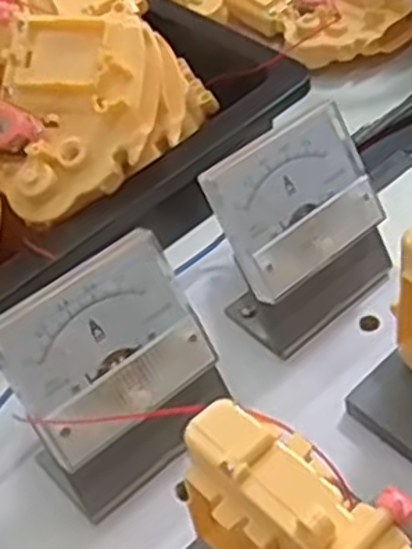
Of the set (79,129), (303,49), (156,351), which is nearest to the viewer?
(156,351)

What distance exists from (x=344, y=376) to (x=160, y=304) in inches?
3.29

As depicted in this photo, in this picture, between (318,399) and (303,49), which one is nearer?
(318,399)

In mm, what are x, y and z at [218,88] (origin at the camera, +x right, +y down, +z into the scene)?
(7, -101, 468)

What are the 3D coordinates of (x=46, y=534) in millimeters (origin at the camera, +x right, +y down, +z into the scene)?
(-54, 90, 324)

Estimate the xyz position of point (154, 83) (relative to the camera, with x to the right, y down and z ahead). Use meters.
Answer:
(-0.024, -0.090, 0.411)

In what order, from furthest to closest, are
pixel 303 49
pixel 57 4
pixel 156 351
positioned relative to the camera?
1. pixel 303 49
2. pixel 57 4
3. pixel 156 351

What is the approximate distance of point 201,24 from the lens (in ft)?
1.56

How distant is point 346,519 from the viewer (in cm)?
22.7

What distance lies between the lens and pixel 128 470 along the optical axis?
0.32m

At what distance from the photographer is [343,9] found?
22.75 inches

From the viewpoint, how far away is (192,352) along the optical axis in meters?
0.32

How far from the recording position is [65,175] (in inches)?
15.28

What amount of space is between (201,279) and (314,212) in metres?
0.07

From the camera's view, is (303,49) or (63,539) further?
(303,49)

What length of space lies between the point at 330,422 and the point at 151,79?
180mm

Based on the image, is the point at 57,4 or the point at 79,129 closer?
the point at 79,129

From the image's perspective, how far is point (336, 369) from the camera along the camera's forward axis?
34.9 cm

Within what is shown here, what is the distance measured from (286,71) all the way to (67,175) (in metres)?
0.13

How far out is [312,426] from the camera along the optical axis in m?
0.34

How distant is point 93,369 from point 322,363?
0.317 feet

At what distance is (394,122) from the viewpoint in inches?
21.48
